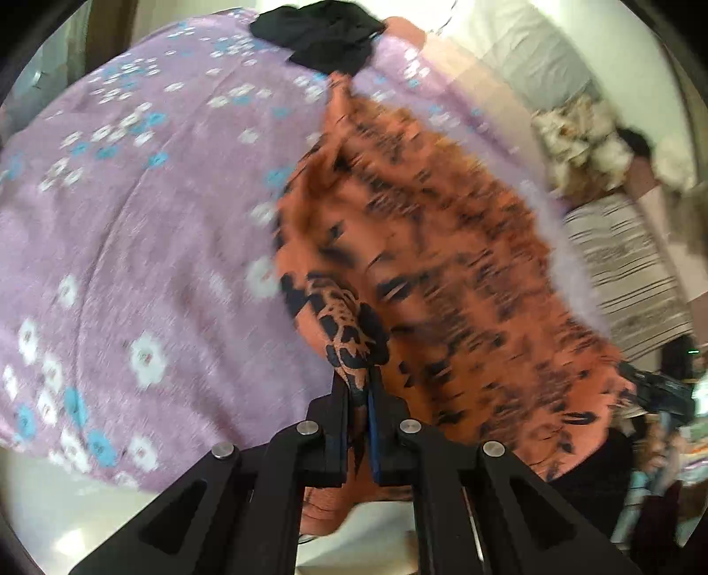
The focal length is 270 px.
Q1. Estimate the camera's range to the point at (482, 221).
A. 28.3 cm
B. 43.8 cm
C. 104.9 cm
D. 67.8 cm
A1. A

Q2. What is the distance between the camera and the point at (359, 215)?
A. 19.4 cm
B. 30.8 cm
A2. A

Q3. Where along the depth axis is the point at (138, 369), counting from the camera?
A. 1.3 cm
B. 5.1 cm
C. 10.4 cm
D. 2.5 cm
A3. C

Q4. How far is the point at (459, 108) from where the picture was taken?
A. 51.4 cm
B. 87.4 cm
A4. A

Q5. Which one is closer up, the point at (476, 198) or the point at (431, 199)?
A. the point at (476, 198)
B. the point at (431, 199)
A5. B

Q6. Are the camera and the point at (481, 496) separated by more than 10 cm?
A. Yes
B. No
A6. B

